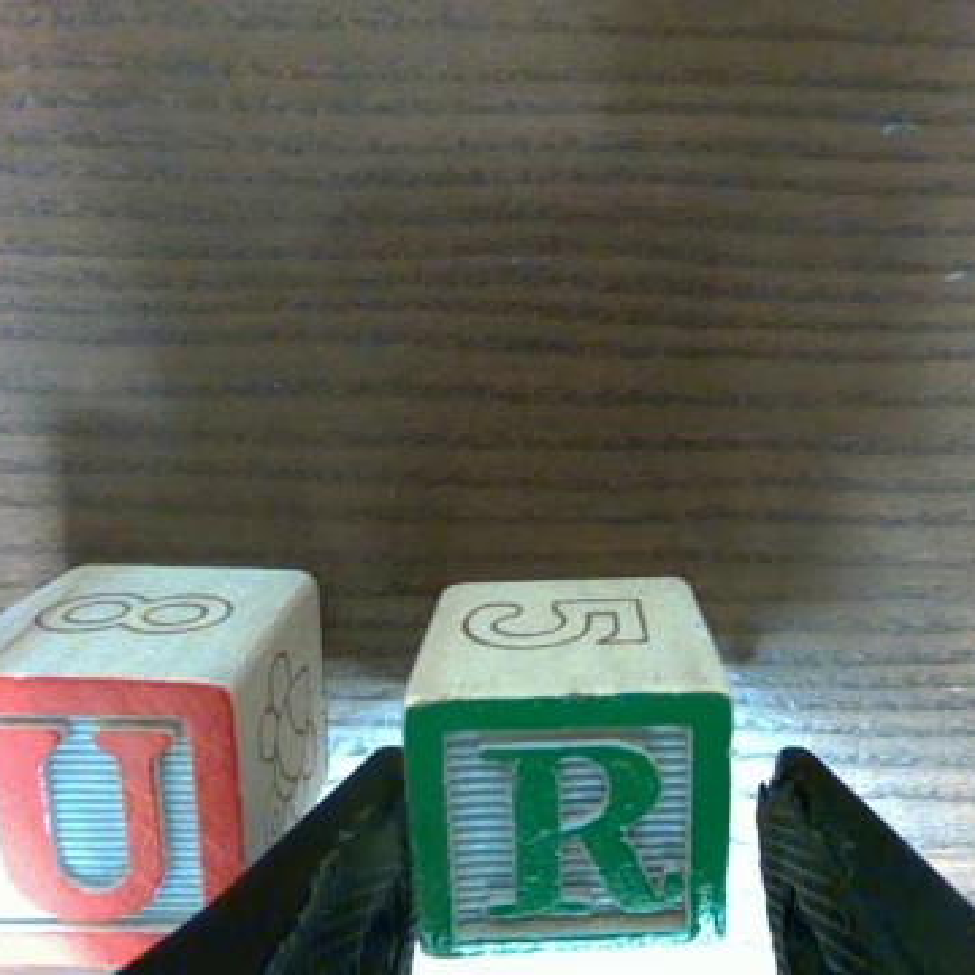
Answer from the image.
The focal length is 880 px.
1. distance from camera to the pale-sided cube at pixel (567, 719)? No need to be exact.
The camera is 8 cm from the pale-sided cube at pixel (567, 719).
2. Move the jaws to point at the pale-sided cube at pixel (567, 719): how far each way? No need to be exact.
0 cm left and 2 cm up, roughly.
